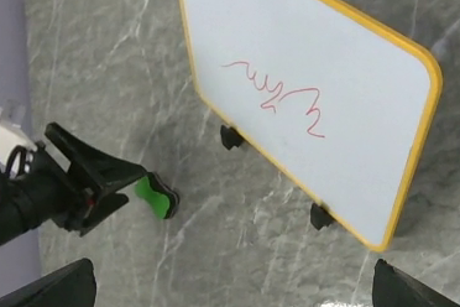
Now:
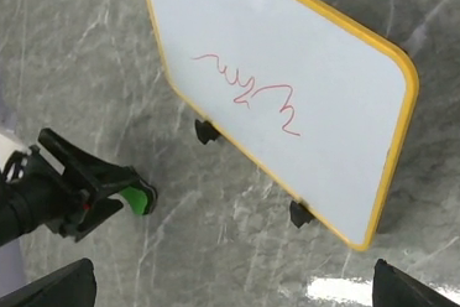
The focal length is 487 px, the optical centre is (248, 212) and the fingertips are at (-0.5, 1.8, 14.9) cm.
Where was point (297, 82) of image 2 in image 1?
[325, 85]
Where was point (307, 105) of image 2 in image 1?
[333, 107]
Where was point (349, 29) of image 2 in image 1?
[378, 31]
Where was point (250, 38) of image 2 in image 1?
[281, 44]
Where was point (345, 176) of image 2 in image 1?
[367, 176]
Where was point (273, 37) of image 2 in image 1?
[304, 42]
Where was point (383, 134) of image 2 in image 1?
[406, 133]
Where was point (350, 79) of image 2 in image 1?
[377, 80]
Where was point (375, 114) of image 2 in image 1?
[399, 113]
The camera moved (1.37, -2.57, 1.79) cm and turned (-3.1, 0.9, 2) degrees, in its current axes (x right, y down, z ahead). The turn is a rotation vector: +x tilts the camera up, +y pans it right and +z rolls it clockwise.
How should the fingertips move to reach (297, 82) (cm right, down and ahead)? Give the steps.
Match in image 1: (325, 85)
Lens distortion: small
Corrected for the turn = (325, 85) rotated by (3.1, -0.9, -2) degrees = (313, 54)
Parallax in y = 54 - 82 = -28 px
Pixels from centre = 54 - 212 = -158 px
Depth = (focal length × move down - pixels from centre × move ahead) / parallax = (487 × (-2.57) - (-158) × 1.79) / (-28) = (-1251.59 - (-282.82)) / (-28) = -968.77 / (-28) = 34.6 cm
Right of the camera = (x - centre x) × depth / focal length = (297 - 248) × 34.6 / 487 = 3.5 cm
Down from the camera = (y - centre y) × depth / focal length = (82 - 212) × 34.6 / 487 = -9.2 cm
From the fingertips = (right, down, depth) - fingertips = (3.5, -9.2, 34.6) - (-0.5, 1.8, 14.9) = (4.0, -11.0, 19.7) cm
Between the fingers? no
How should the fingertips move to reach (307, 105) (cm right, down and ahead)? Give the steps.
Match in image 1: (333, 107)
Lens distortion: small
Corrected for the turn = (333, 107) rotated by (3.1, -0.9, -2) degrees = (322, 77)
Parallax in y = 77 - 105 = -28 px
Pixels from centre = 77 - 212 = -135 px
Depth = (focal length × move down - pixels from centre × move ahead) / parallax = (487 × (-2.57) - (-135) × 1.79) / (-28) = (-1251.59 - (-241.65)) / (-28) = -1009.94 / (-28) = 36.1 cm
Right of the camera = (x - centre x) × depth / focal length = (307 - 248) × 36.1 / 487 = 4.4 cm
Down from the camera = (y - centre y) × depth / focal length = (105 - 212) × 36.1 / 487 = -7.9 cm
From the fingertips = (right, down, depth) - fingertips = (4.4, -7.9, 36.1) - (-0.5, 1.8, 14.9) = (4.9, -9.7, 21.2) cm
Between the fingers? no
